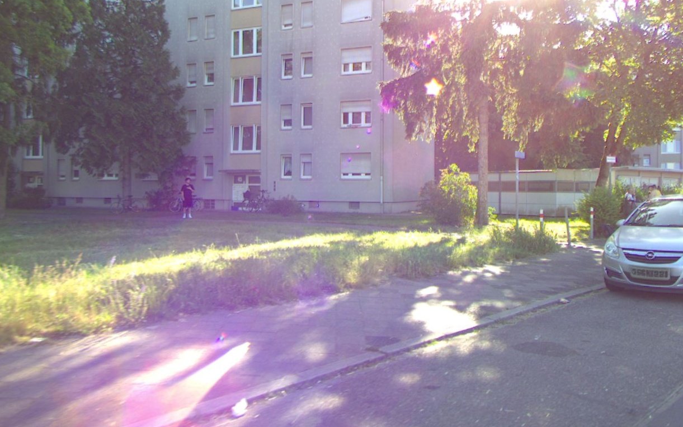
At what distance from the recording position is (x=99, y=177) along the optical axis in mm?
29422

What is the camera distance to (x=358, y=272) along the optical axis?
8416 mm

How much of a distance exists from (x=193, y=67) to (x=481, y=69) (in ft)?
66.8

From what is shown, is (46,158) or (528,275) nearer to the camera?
(528,275)

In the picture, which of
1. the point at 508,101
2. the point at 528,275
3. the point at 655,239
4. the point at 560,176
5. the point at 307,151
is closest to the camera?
the point at 655,239

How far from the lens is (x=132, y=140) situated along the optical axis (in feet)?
91.0

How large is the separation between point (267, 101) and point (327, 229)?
45.9 ft

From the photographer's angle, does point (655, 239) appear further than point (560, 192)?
No

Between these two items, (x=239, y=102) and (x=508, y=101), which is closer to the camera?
(x=508, y=101)

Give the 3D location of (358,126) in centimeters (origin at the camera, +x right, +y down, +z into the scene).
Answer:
(86, -431, 2853)

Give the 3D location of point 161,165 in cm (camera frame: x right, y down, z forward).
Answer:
(-917, -237, 2795)

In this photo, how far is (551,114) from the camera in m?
18.5

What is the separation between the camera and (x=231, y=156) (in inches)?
1232

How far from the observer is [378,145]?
92.5 ft

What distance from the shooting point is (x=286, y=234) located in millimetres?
16860

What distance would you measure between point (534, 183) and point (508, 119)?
14477mm

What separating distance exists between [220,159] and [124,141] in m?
5.47

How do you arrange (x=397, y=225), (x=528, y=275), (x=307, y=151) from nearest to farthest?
(x=528, y=275) → (x=397, y=225) → (x=307, y=151)

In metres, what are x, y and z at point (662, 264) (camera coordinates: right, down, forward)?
(4.35, 0.66, 7.72)

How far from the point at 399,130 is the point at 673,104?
12.2 m

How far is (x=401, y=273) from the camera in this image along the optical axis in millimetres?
9222

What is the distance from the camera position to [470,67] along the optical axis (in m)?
17.5

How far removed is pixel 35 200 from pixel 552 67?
92.3ft
